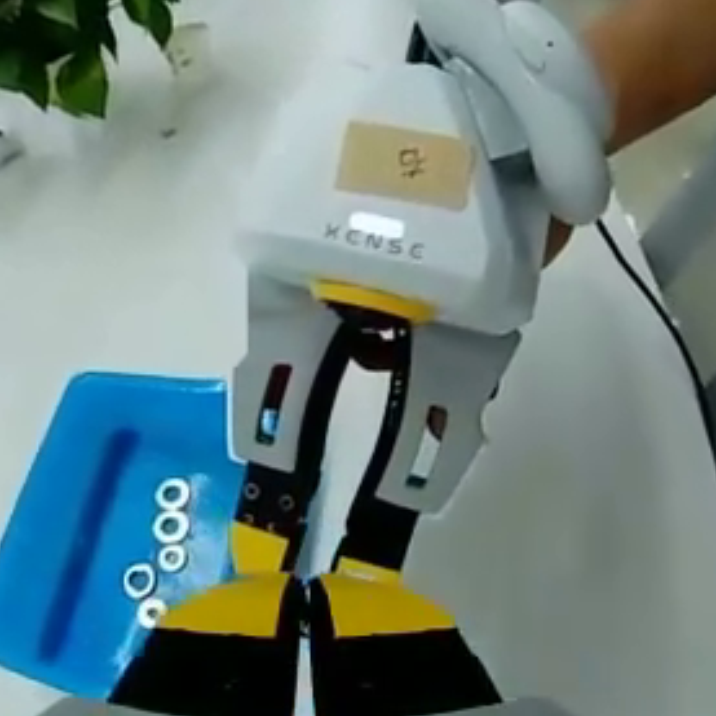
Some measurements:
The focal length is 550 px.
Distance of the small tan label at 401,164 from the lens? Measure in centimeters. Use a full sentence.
The small tan label at 401,164 sits 10.1 cm from the camera.

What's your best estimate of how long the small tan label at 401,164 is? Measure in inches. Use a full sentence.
Taking its longest dimension, the small tan label at 401,164 measures about 1.0 in.

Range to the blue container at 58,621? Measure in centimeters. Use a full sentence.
The distance between the lens and the blue container at 58,621 is 23.6 cm.

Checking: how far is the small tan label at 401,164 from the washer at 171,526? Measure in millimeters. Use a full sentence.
The straight-line distance between the small tan label at 401,164 and the washer at 171,526 is 241 mm.

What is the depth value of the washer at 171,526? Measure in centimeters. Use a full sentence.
From the lens, the washer at 171,526 is about 27.6 cm away.

